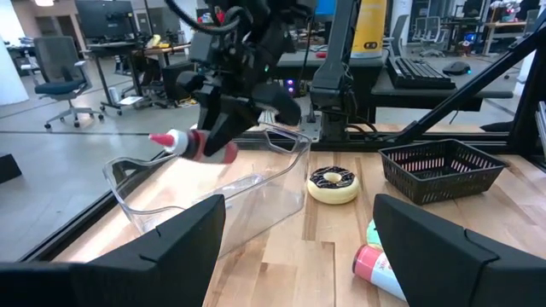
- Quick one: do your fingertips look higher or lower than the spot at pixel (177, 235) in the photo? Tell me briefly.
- In the photo, the fingertips appear higher than the spot at pixel (177, 235).
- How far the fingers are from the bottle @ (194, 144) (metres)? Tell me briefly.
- About 0.246 meters.
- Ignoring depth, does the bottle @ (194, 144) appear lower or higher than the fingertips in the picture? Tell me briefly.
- The bottle @ (194, 144) is higher in the picture.
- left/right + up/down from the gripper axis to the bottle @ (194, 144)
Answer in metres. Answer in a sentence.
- It's 0.107 meters to the left and 0.044 meters down.
